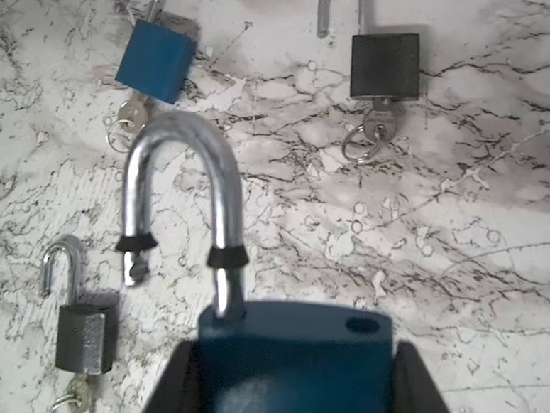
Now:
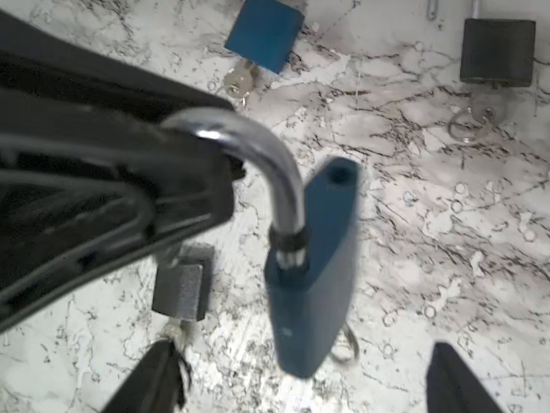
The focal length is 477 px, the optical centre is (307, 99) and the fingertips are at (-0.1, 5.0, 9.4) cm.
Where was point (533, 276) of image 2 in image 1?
[432, 291]
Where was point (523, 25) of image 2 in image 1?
[407, 39]
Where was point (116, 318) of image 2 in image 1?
[21, 378]
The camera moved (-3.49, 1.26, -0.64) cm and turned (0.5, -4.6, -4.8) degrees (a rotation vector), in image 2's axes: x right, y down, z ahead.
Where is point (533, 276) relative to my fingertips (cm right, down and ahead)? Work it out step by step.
Same point in image 1: (432, 291)
Lens distortion: small
Without the rotation = (432, 291) rotated by (-0.5, 4.6, 4.8) degrees = (457, 312)
Disparity in x = 457 - 533 = -76 px
Pixels from centre = 457 - 307 = 150 px
Depth = (focal length * move right - pixels from centre * move ahead) / disparity = (477 * (-3.49) - 150 * (-0.64)) / (-76) = (-1664.73 - (-96)) / (-76) = -1568.73 / (-76) = 20.6 cm
Right of the camera: about 9.7 cm
Down from the camera: about 7.2 cm
From the fingertips = (right, down, depth) - fingertips = (9.7, 7.2, 20.6) - (-0.1, 5.0, 9.4) = (9.8, 2.2, 11.2) cm
Between the fingers? no
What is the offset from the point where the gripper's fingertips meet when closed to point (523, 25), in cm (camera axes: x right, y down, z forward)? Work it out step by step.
Same point in image 1: (407, 39)
Lens distortion: small
Without the rotation = (407, 39) rotated by (-0.5, 4.6, 4.8) degrees = (452, 52)
Disparity in x = 452 - 523 = -71 px
Pixels from centre = 452 - 307 = 145 px
Depth = (focal length * move right - pixels from centre * move ahead) / disparity = (477 * (-3.49) - 145 * (-0.64)) / (-71) = (-1664.73 - (-92.8)) / (-71) = -1571.93 / (-71) = 22.1 cm
Right of the camera: about 10.0 cm
Down from the camera: about -3.2 cm
From the fingertips = (right, down, depth) - fingertips = (10.0, -3.2, 22.1) - (-0.1, 5.0, 9.4) = (10.1, -8.2, 12.7) cm
Between the fingers? no
